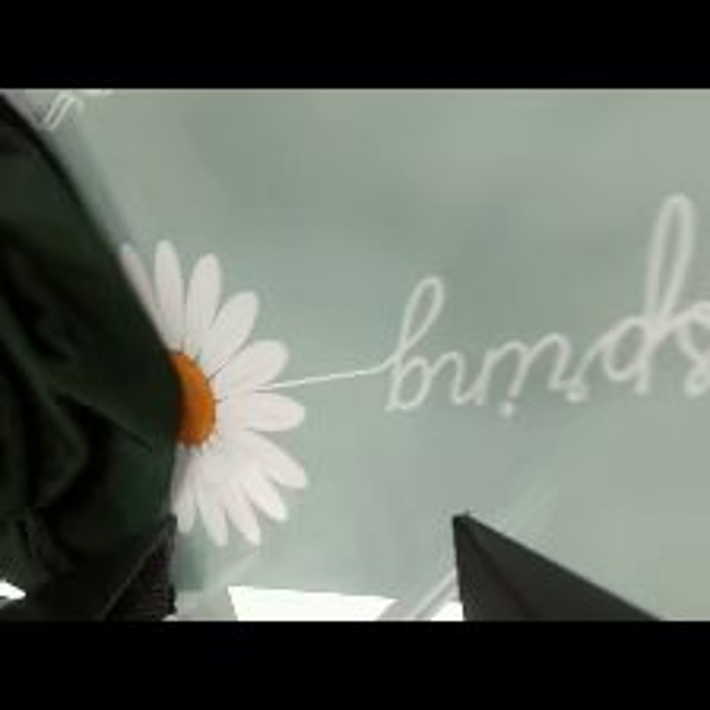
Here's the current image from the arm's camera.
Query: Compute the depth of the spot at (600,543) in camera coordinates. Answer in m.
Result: About 0.201 metres
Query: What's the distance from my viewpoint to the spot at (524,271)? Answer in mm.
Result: About 190 millimetres
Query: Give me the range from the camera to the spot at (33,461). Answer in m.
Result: About 0.314 metres
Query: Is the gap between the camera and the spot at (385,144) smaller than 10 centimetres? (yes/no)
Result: No
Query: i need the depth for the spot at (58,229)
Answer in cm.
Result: About 28.0 centimetres
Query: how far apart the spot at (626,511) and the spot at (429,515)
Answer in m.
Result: About 0.061 metres
